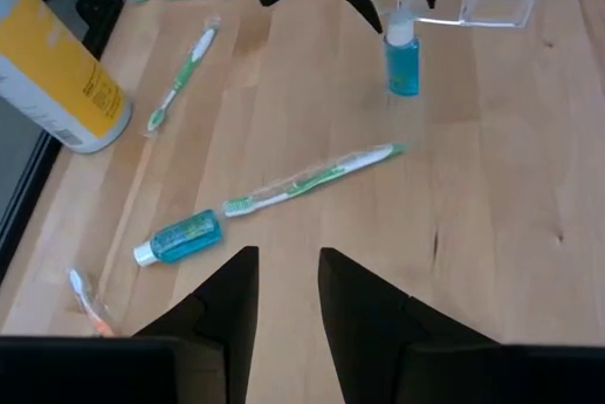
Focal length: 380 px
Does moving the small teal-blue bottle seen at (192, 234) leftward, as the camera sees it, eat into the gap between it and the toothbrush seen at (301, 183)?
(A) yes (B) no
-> (B)
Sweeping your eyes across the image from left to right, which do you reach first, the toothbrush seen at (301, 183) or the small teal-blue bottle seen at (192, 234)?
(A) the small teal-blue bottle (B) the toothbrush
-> (A)
